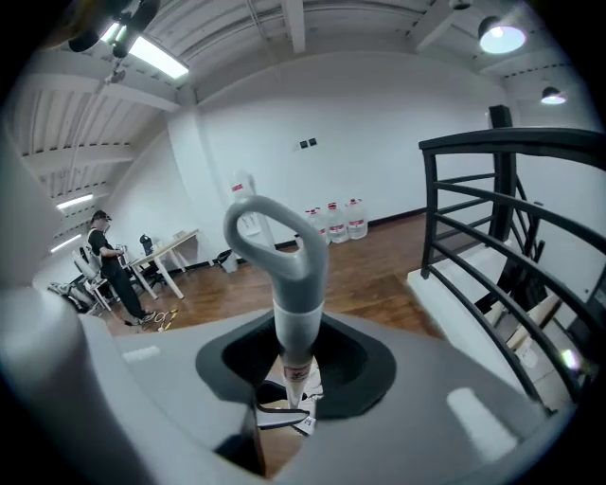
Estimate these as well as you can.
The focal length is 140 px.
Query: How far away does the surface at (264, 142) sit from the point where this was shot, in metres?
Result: 1.705 m
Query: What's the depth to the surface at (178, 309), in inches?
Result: 57.1 in
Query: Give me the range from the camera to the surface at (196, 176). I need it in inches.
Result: 66.4 in
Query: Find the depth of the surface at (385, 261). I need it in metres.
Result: 1.299 m
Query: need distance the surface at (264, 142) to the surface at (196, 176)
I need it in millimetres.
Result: 1085 mm
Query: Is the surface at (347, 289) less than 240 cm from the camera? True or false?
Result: true
